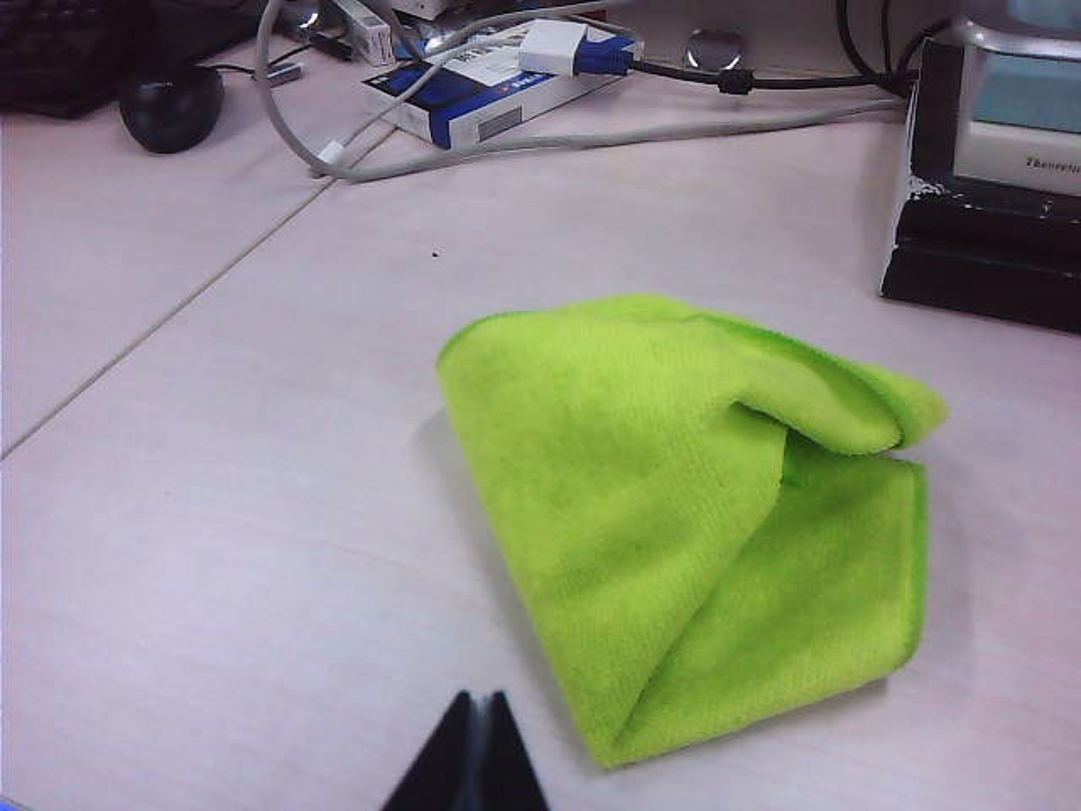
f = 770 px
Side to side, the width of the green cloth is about 15 centimetres.
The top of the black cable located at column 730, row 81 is 2 centimetres above the work surface.
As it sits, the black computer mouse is 4 centimetres tall.
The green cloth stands 8 centimetres high.
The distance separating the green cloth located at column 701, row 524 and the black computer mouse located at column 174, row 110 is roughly 47 centimetres.
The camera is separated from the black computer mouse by 51 centimetres.
